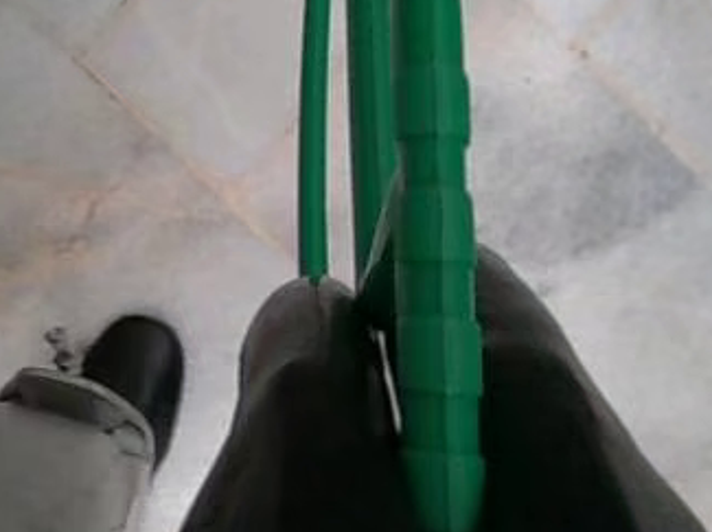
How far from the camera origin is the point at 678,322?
686 mm

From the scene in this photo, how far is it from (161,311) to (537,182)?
285mm

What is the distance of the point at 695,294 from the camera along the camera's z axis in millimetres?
687

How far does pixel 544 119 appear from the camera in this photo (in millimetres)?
657

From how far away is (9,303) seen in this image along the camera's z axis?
60.1cm

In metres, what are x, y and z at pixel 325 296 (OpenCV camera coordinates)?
(-0.003, 0.003, 0.083)

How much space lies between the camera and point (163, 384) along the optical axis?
0.59 metres

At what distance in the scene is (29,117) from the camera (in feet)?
1.96

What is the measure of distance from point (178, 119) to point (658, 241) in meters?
0.36

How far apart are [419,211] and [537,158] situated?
610mm

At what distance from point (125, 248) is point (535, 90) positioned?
311 millimetres

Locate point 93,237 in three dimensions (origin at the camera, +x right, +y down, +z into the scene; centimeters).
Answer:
(-18.5, -2.0, 60.8)

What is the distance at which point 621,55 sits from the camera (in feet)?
2.18

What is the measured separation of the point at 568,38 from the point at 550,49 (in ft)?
0.05

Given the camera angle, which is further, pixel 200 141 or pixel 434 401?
pixel 200 141

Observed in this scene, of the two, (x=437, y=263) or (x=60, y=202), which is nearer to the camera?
(x=437, y=263)

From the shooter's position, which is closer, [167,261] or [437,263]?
[437,263]

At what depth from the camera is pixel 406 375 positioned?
64mm

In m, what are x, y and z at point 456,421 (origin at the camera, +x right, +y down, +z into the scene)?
(0.007, 0.011, 0.062)

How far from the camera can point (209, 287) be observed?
2.043 ft
